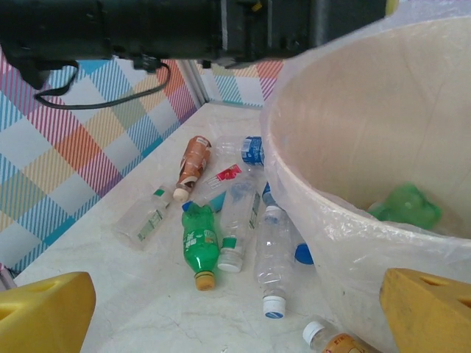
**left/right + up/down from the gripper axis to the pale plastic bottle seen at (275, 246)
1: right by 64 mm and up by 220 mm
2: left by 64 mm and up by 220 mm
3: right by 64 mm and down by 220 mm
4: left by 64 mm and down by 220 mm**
3

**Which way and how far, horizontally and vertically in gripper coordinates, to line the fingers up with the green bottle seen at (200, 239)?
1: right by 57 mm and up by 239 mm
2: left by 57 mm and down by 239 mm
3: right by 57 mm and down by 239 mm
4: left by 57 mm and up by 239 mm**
2

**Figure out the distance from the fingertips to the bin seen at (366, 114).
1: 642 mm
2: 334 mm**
2

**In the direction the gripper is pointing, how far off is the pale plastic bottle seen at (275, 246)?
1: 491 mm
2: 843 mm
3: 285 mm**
3

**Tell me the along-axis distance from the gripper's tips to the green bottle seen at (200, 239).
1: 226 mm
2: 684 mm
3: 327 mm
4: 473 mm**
3

